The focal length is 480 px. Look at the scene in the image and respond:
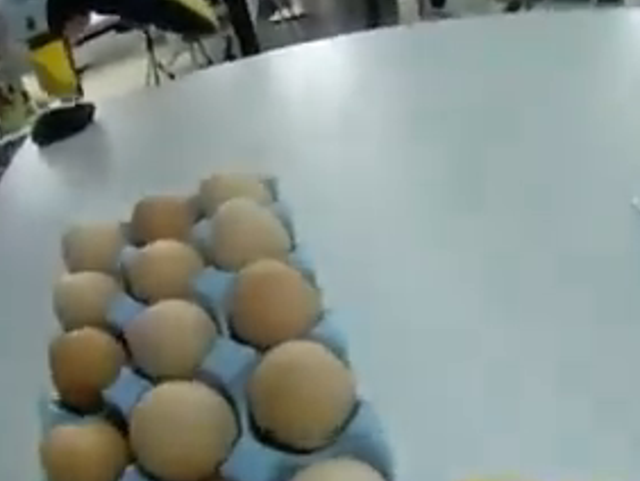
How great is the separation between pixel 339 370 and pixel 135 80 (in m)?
3.511

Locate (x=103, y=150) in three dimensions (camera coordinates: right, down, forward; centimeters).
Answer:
(-23.7, -10.0, 47.9)

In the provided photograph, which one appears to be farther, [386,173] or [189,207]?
[386,173]

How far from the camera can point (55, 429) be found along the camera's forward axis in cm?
15.6

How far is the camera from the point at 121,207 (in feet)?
1.220

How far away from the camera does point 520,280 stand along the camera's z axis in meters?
0.240

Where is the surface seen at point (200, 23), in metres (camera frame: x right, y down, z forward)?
(-0.073, -0.132, 0.262)

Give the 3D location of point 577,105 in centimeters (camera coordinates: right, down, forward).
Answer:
(23.4, -12.8, 38.1)

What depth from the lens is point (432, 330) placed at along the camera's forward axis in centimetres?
22.6

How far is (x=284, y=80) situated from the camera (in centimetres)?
52.3

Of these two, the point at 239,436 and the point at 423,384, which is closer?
the point at 239,436

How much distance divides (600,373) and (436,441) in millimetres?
84

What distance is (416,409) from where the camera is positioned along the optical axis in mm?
194

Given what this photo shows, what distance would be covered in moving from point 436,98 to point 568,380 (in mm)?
305

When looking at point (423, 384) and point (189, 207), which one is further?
point (189, 207)

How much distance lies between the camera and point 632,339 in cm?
19.5

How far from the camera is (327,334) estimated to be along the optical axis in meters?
0.194

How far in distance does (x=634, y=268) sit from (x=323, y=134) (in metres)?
0.266

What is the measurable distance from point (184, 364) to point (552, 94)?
15.82 inches

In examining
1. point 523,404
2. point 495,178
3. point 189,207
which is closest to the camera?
point 523,404

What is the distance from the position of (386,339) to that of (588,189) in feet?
0.603

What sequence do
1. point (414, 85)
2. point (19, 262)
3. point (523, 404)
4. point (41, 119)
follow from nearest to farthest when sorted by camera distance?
point (523, 404) < point (19, 262) < point (414, 85) < point (41, 119)

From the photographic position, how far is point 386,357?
218 mm
